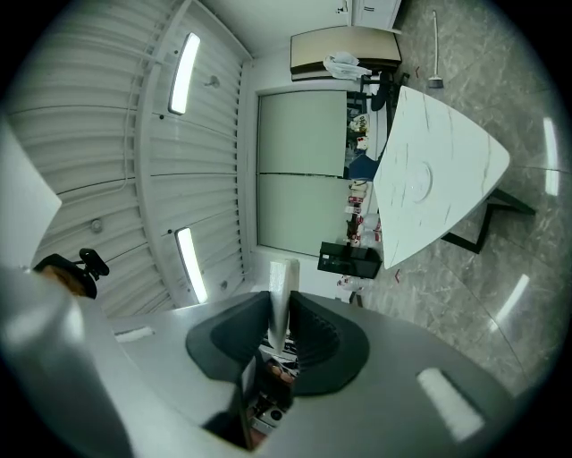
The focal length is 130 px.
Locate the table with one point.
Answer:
(447, 170)

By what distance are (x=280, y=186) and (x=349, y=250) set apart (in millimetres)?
2046

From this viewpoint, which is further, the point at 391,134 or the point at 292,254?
the point at 292,254

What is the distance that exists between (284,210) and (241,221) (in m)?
1.118

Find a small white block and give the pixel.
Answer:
(282, 284)

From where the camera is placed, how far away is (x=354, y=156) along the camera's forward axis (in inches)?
95.54

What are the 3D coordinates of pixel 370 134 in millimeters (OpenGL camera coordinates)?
(1682, 1767, -2038)

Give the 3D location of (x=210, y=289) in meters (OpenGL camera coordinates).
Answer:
(-1.556, -1.352, -2.553)

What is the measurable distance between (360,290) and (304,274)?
1.443 m

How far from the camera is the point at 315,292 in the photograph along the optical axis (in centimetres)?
348.5

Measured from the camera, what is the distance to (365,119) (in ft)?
6.564

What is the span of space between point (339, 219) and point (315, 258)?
1.122 metres

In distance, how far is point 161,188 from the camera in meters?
1.382

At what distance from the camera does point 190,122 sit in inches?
59.97

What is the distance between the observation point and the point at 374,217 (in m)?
2.056

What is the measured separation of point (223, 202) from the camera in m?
2.708

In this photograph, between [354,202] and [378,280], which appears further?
[354,202]

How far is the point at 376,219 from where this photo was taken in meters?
2.038

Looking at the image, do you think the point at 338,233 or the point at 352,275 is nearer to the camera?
the point at 352,275
